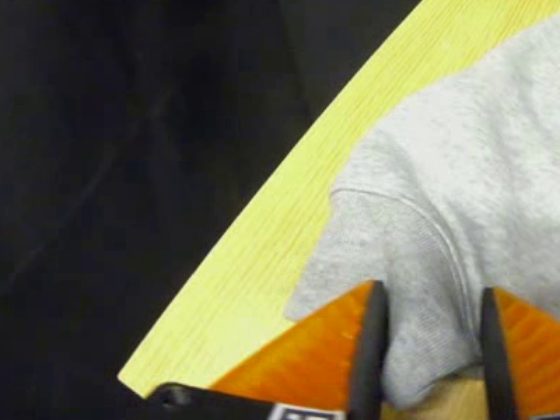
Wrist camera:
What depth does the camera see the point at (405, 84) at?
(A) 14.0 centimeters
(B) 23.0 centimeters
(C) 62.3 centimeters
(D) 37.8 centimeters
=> (B) 23.0 centimeters
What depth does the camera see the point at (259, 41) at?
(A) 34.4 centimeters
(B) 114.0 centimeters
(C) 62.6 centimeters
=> (C) 62.6 centimeters
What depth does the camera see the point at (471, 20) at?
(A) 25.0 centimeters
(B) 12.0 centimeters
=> (A) 25.0 centimeters
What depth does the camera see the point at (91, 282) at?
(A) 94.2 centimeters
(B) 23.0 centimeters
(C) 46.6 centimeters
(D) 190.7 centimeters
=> (C) 46.6 centimeters
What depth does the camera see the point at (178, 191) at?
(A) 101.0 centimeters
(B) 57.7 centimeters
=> (B) 57.7 centimeters
